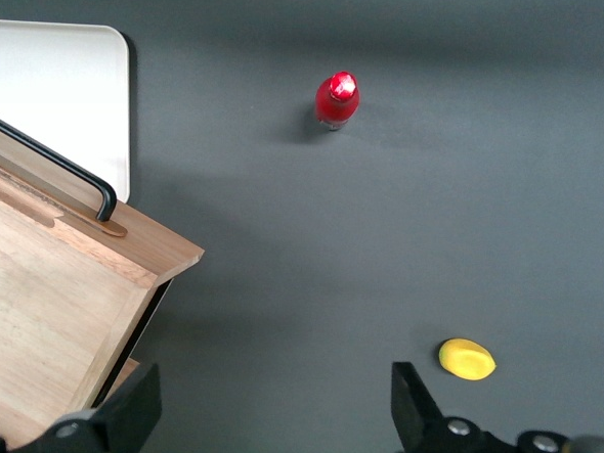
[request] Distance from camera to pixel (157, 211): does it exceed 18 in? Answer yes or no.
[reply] Yes.
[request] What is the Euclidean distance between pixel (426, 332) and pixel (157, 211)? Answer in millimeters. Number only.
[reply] 471
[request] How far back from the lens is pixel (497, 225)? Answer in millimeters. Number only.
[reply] 610
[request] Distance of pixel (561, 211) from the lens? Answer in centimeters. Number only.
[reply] 60.6
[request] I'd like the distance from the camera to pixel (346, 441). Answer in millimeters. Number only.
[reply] 667
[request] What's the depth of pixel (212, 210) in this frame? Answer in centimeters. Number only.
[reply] 61.1
